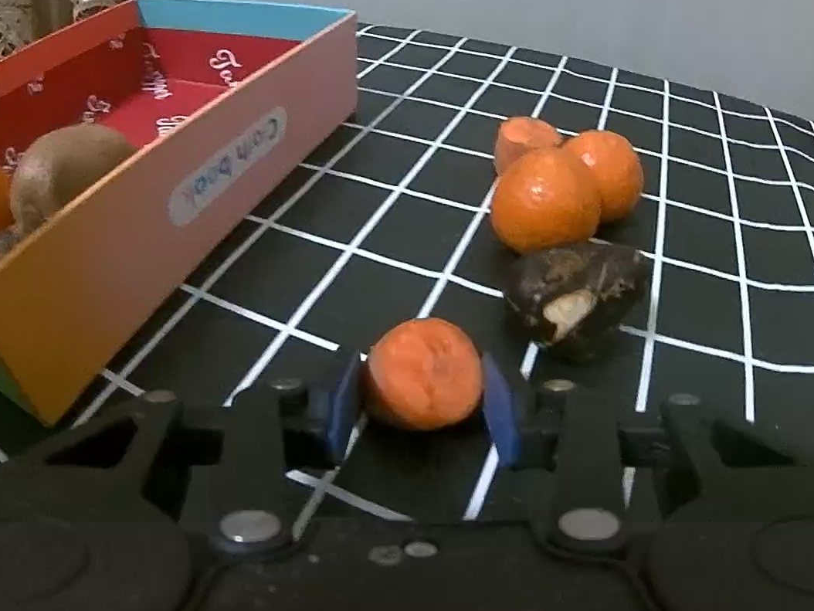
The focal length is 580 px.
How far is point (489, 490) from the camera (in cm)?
14.4
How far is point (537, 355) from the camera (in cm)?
18.3
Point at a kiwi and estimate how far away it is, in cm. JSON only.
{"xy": [68, 158], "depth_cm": 19.1}
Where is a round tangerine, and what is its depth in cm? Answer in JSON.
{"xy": [544, 204], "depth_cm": 19.8}
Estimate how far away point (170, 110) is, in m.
0.32
